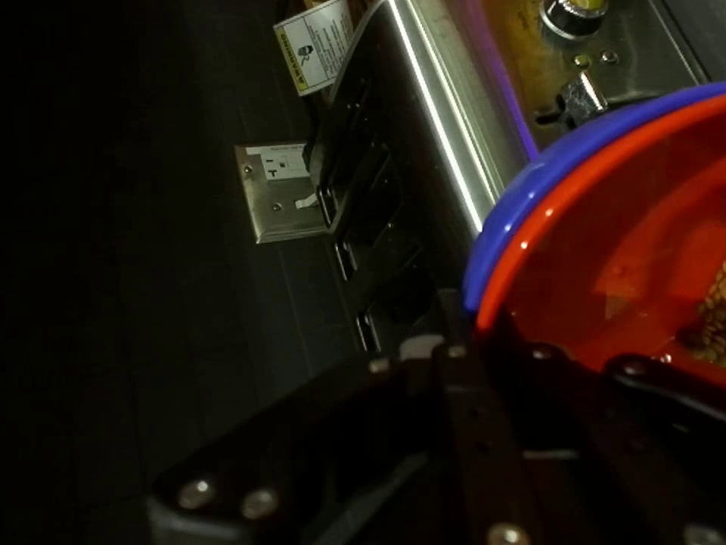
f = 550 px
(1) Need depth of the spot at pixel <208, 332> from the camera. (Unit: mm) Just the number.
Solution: 465
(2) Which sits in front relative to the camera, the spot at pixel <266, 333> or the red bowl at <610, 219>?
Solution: red bowl at <610, 219>
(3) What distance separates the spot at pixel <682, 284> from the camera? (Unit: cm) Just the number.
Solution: 19.3
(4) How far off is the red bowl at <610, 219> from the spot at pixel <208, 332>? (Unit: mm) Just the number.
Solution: 363
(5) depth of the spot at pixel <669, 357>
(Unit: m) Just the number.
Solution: 0.201
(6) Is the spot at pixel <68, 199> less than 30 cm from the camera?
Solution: No.
